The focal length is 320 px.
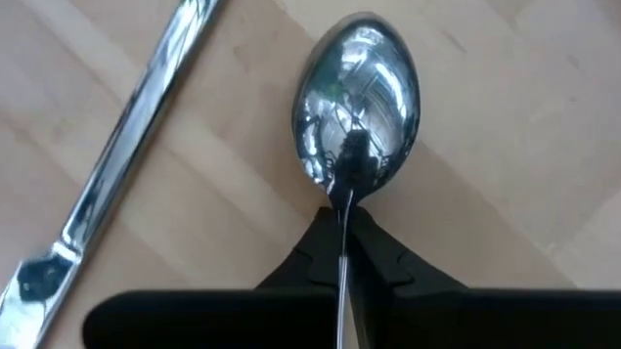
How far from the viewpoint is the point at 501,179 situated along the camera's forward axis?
106 mm

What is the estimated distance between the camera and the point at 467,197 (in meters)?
0.107

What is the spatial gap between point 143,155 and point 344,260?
0.075 meters

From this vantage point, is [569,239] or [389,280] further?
[569,239]

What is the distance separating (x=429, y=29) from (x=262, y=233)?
8.6 cm

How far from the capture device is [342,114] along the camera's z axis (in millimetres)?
90

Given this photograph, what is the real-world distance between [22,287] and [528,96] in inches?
7.21

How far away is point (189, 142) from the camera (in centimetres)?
10.6

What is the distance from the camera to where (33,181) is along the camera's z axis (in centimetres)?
10.8

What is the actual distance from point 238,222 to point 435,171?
0.225 ft

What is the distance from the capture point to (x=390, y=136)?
3.55 inches

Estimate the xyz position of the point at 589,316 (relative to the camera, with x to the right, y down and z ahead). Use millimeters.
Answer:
(30, 15, 34)

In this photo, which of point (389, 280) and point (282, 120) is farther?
point (282, 120)

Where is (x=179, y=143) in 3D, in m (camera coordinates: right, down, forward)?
(-0.044, -0.010, 0.106)

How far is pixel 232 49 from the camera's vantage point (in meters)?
0.103

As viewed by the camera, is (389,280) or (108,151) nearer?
(389,280)

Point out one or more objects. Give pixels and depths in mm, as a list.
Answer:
- knife (116, 160): 105 mm
- spoon (357, 108): 89 mm

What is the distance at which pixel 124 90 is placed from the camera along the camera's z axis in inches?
4.11
